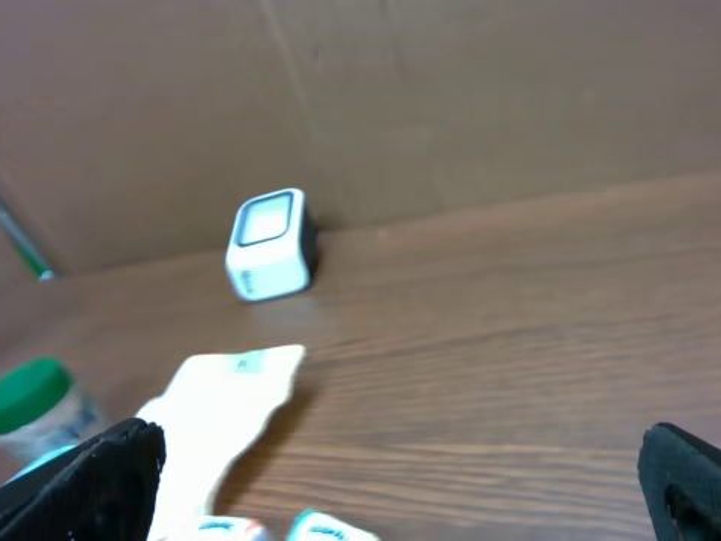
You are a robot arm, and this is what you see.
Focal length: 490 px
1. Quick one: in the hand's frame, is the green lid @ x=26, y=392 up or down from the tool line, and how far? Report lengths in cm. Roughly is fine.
Down: 17 cm.
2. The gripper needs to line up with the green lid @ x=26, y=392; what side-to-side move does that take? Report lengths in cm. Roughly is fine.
Left: 30 cm.
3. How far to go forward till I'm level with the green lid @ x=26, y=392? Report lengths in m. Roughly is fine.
0.22 m.
